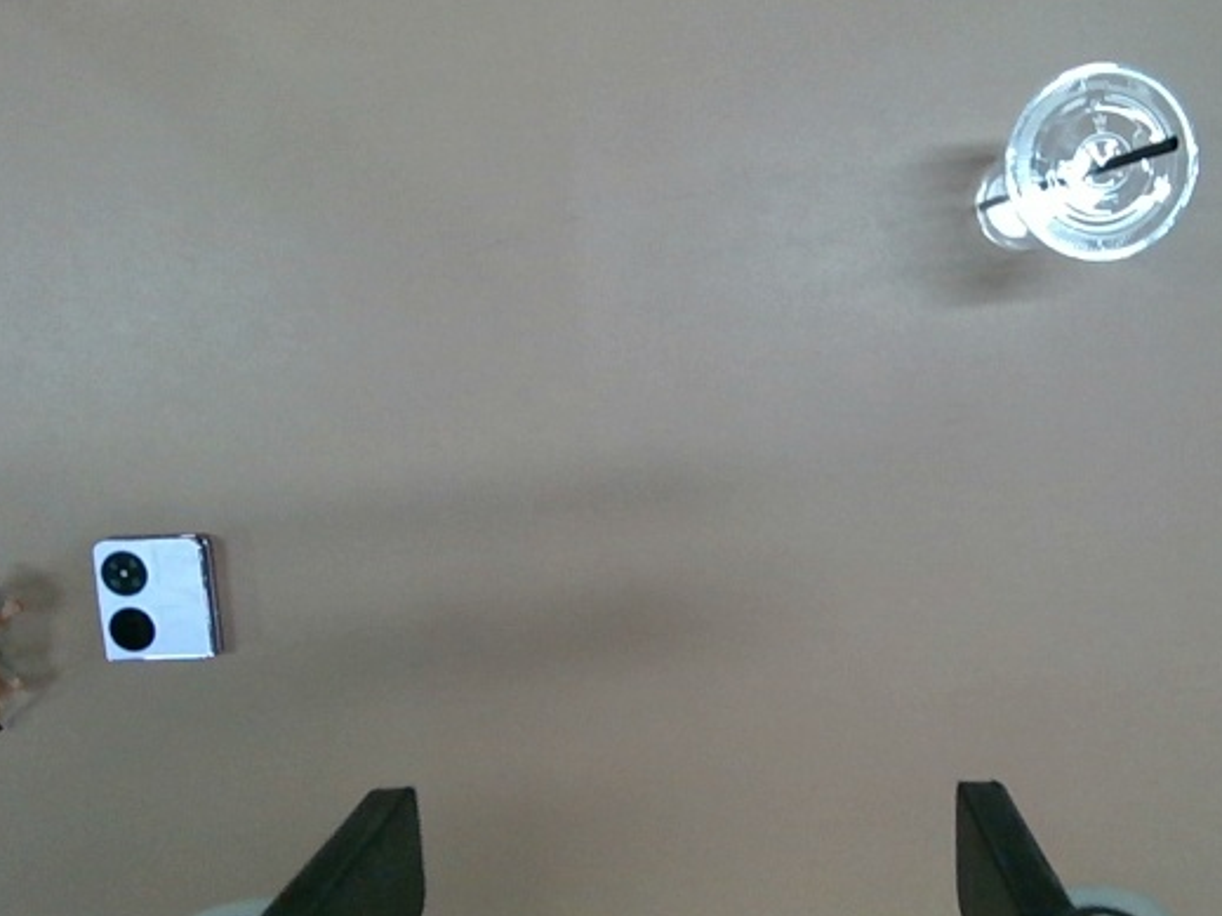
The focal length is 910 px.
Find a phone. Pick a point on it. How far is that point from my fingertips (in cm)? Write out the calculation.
Where the fingertips would meet: pixel (690, 799), depth: about 16.4 cm
Phone: pixel (156, 580), depth: about 61.8 cm
Ahead = object depth - fingertip depth = 61.8 - 16.4 = 45.4 cm
Right of the fingertips: about -39.5 cm
Down from the fingertips: about 1.8 cm
Total distance = sqrt(ahead^2 + right^2 + down^2) = sqrt(45.4^2 + (-39.5)^2 + 1.8^2) = 60.2 cm
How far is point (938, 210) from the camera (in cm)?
59.7
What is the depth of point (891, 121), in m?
0.589
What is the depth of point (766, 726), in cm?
65.1
